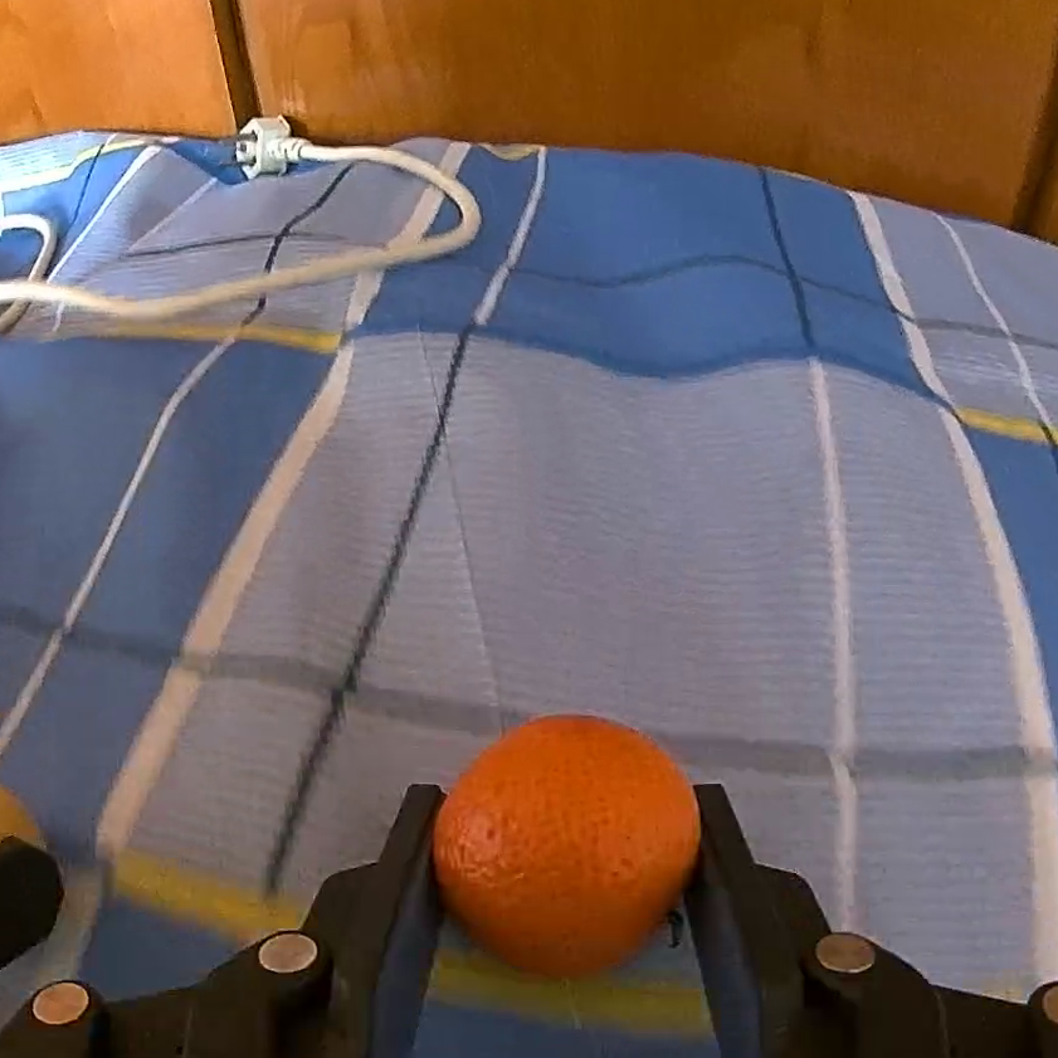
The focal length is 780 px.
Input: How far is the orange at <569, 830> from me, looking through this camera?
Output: The orange at <569, 830> is at a depth of 9.3 centimetres.
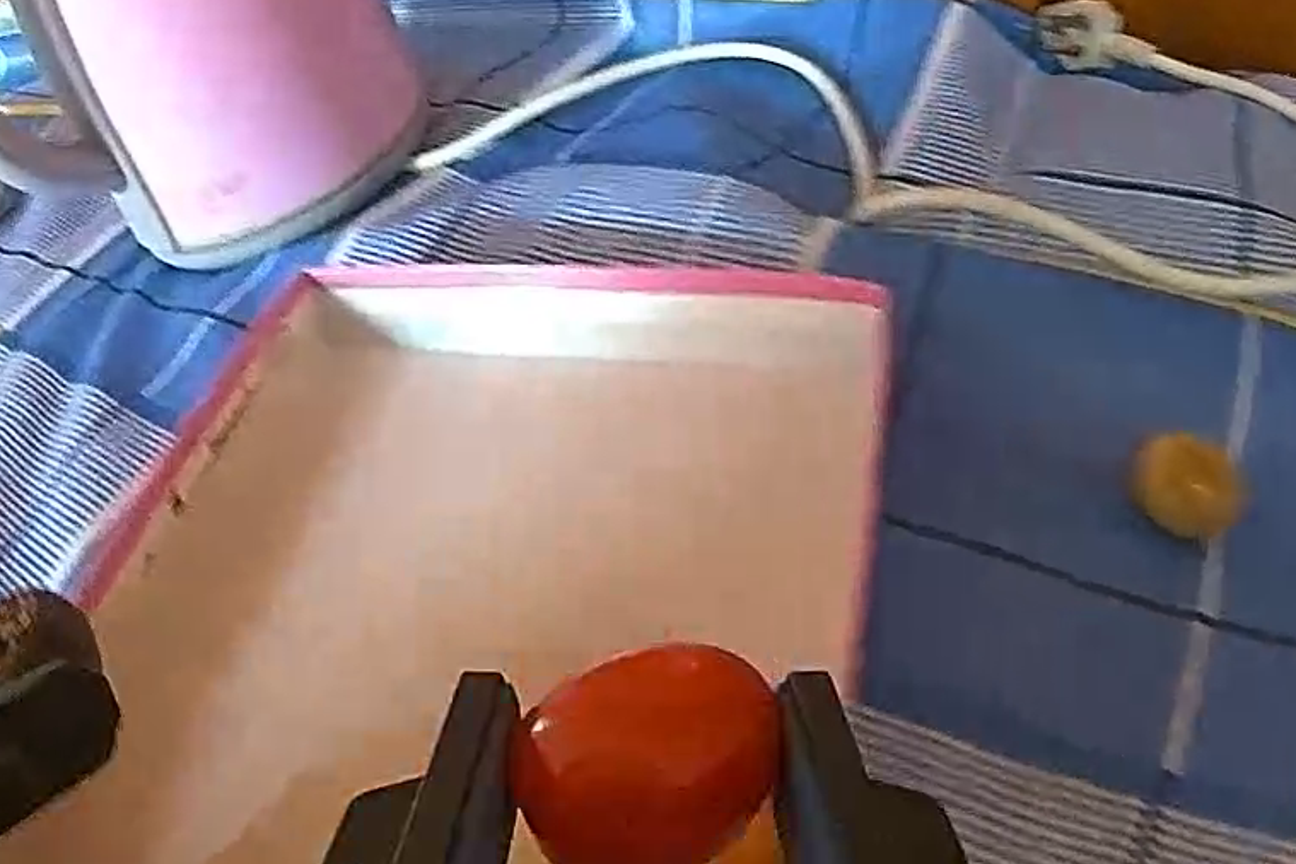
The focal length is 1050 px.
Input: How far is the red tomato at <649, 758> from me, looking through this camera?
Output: The red tomato at <649, 758> is at a depth of 10.4 centimetres.
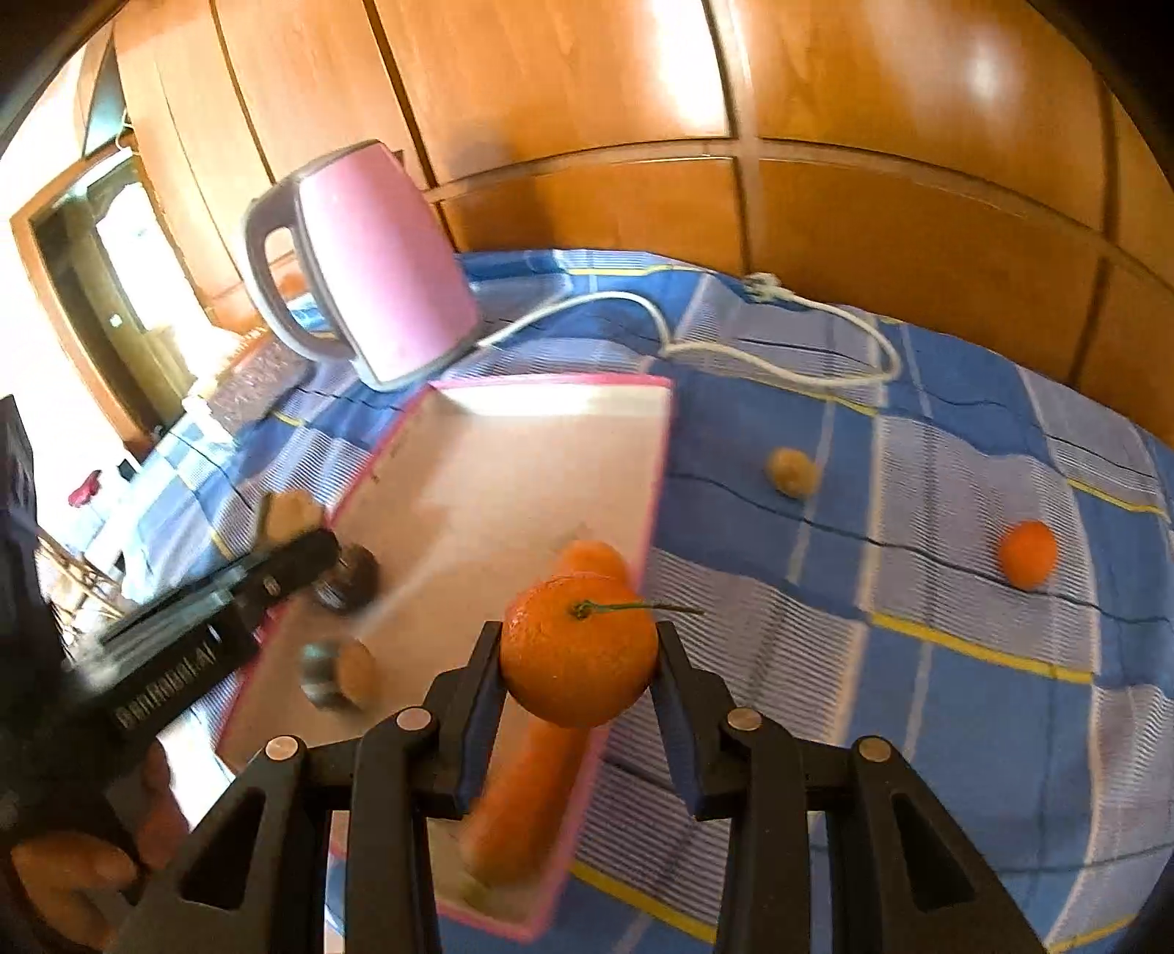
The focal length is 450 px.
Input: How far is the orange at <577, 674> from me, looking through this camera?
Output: The orange at <577, 674> is at a depth of 9.2 centimetres.
